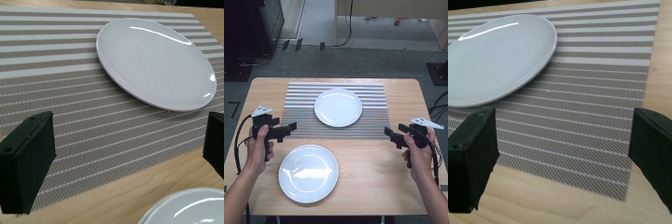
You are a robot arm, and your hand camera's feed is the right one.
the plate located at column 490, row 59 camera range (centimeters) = 33.7
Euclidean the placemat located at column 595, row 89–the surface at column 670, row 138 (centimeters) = 17.6
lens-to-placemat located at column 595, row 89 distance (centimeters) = 24.7
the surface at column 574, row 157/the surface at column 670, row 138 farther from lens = surface at column 574, row 157
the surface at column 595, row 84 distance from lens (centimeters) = 25.2
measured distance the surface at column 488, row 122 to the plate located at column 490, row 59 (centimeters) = 27.5
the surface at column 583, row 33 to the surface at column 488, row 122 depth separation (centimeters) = 23.5
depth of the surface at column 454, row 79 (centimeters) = 31.7
